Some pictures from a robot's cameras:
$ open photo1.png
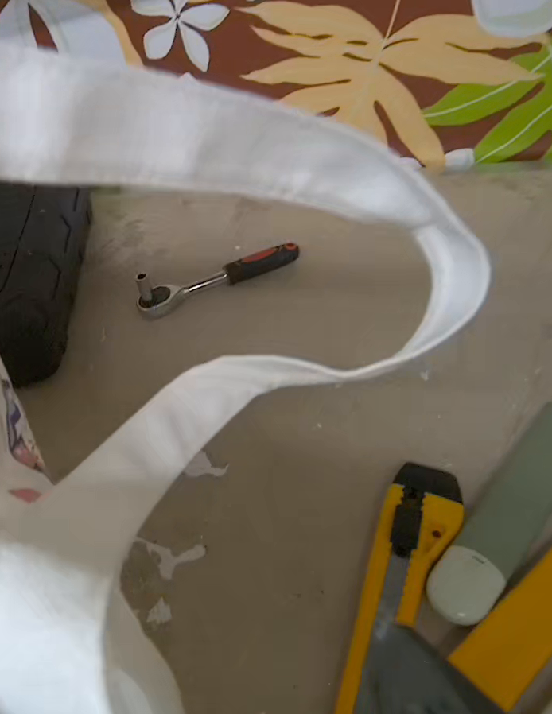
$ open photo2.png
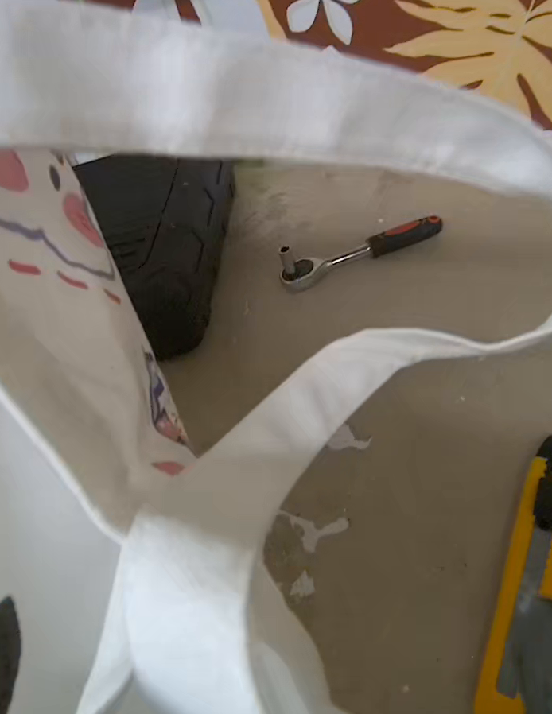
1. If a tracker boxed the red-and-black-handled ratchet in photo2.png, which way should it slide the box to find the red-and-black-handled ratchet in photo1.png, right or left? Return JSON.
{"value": "left"}
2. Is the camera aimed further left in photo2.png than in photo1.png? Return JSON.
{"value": "yes"}
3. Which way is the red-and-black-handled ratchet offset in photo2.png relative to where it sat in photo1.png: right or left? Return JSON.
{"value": "right"}
